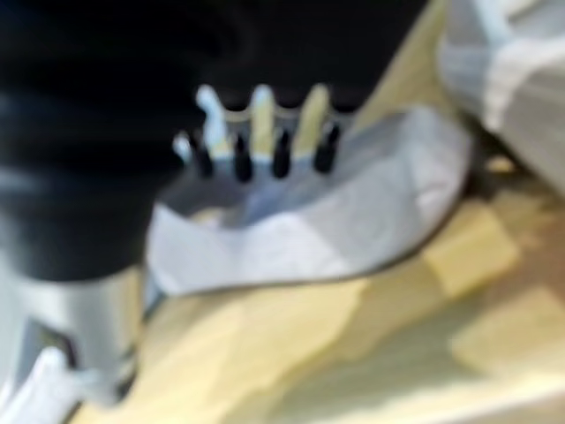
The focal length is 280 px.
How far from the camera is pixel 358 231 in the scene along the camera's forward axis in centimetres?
12.6

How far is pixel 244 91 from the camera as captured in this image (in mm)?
73

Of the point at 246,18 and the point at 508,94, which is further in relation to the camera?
the point at 508,94

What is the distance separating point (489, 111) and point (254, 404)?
0.156 meters

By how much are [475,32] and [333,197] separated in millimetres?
82

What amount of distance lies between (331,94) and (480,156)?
0.317 ft

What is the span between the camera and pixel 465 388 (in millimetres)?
99

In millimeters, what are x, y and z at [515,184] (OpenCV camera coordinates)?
(107, -18, 121)

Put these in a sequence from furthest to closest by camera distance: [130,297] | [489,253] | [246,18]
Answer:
[489,253] > [130,297] > [246,18]

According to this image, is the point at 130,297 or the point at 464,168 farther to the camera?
the point at 464,168

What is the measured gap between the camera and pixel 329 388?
0.119 metres

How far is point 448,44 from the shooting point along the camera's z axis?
0.404 ft

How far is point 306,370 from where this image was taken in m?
0.126

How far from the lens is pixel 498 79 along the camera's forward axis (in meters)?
0.094

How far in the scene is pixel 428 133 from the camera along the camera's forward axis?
0.120 meters

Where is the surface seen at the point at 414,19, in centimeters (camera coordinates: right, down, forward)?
(3.2, -4.6, 6.2)

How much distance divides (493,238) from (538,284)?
0.075 ft
